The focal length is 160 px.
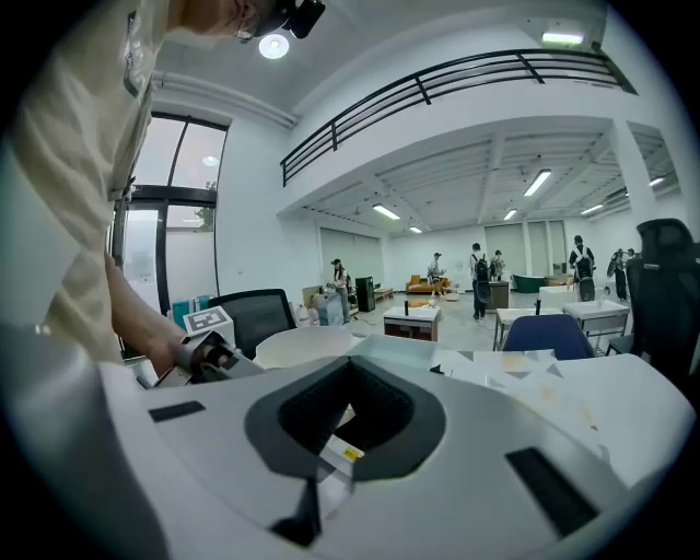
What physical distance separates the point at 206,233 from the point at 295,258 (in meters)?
1.847

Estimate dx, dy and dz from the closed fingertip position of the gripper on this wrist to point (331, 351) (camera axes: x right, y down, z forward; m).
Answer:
(-0.055, 0.212, 0.435)

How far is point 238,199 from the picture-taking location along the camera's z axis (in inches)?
102.35

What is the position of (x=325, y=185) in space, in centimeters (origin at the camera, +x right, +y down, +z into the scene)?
(-37.1, -137.5, 231.9)

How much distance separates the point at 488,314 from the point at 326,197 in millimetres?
4449

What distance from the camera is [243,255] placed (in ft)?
8.823

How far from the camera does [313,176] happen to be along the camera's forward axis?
2.421 meters

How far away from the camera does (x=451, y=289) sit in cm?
520.7

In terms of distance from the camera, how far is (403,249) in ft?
19.682

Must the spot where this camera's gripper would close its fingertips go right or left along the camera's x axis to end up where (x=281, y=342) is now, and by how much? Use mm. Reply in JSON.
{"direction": "left", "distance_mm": 235}

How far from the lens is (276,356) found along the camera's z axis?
479 millimetres

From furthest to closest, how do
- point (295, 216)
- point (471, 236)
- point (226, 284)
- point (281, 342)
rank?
point (471, 236) → point (295, 216) → point (226, 284) → point (281, 342)

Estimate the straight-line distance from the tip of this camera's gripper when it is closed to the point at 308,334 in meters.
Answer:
0.532

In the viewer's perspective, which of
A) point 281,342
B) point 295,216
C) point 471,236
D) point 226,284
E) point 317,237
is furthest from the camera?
point 471,236

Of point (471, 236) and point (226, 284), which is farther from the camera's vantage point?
point (471, 236)

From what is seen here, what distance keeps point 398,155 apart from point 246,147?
10.277ft

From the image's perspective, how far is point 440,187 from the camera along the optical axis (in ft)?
9.379

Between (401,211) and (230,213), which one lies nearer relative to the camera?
(230,213)

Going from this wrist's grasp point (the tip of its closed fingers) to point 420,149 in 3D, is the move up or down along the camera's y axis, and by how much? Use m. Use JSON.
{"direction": "up", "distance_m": 1.504}

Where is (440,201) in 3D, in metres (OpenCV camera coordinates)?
(2.215, -1.806, 3.548)

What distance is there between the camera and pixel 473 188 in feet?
9.075

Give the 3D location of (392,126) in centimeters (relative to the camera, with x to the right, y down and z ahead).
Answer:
(50.9, -179.2, 154.5)

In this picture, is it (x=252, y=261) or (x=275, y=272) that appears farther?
(x=275, y=272)

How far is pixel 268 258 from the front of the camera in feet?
9.988

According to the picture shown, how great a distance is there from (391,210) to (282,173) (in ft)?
8.457

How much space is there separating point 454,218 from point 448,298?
259.2cm

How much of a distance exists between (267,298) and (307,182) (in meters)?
2.302
